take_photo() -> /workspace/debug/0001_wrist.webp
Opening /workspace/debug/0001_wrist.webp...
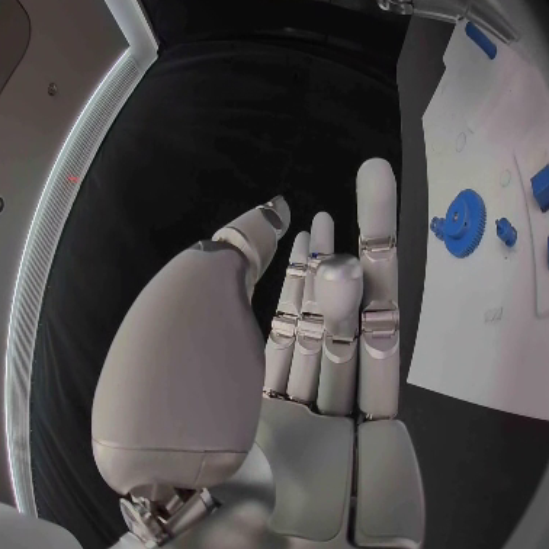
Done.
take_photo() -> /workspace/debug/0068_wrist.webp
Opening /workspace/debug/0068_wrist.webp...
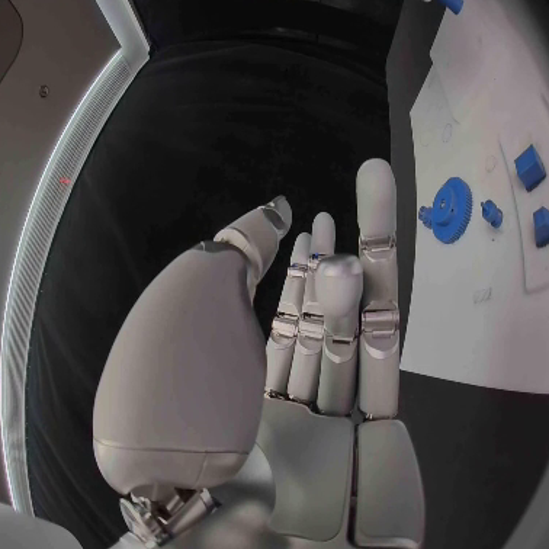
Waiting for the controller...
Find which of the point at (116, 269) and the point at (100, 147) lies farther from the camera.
Of the point at (116, 269) and the point at (100, 147), the camera is farther from the point at (100, 147).

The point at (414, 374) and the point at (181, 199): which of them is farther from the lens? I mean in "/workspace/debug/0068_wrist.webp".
Looking at the point at (414, 374) and the point at (181, 199), the one further back is the point at (181, 199).

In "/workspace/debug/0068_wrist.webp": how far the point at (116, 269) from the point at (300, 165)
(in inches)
The estimated distance from the point at (300, 165) to the point at (116, 269) is 31.7 inches.

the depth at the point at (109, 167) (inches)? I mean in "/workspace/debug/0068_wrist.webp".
The point at (109, 167) sits 32.5 inches from the camera.

